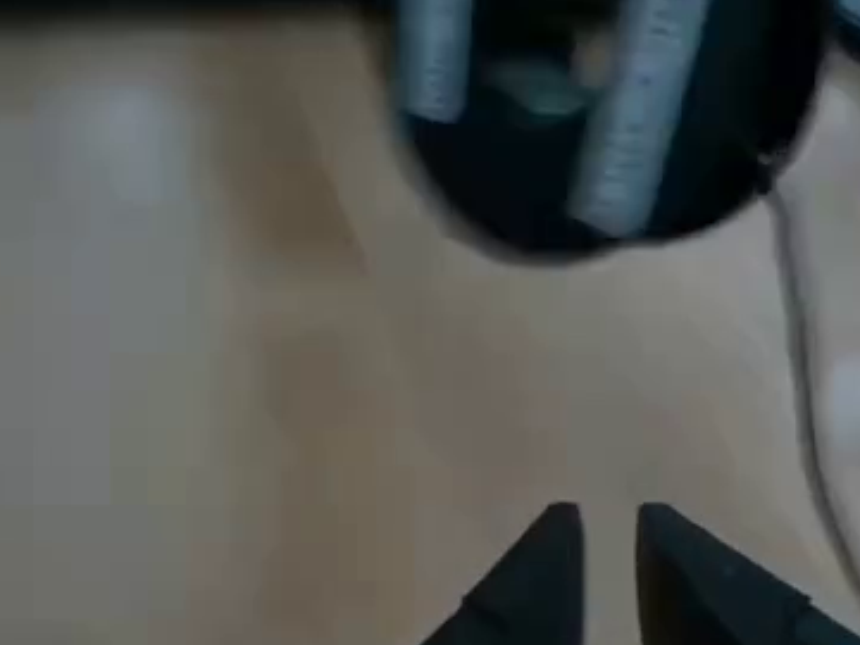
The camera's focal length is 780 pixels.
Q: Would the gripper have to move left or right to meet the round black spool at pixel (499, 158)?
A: Left
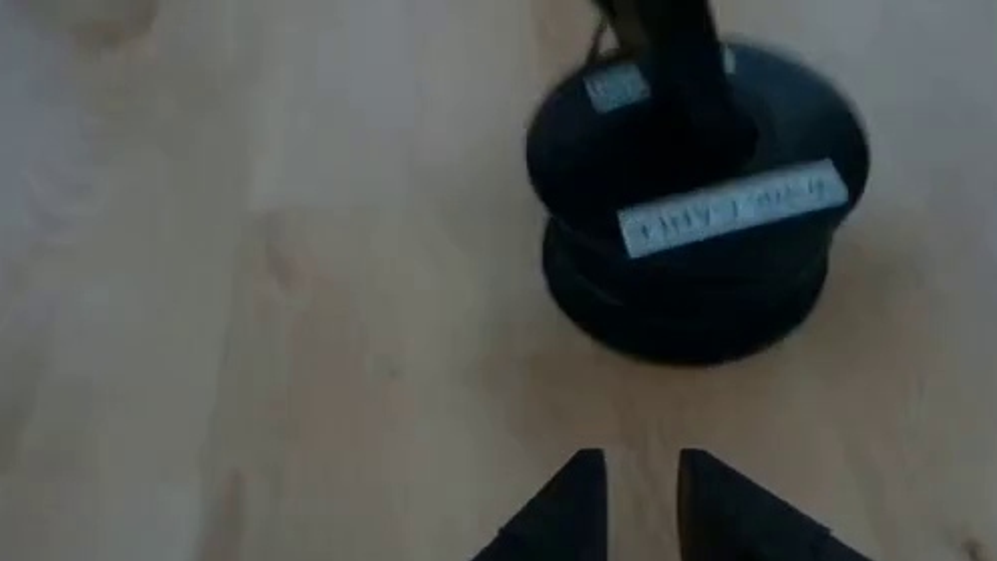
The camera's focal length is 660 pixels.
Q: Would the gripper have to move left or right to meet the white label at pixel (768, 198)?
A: Right
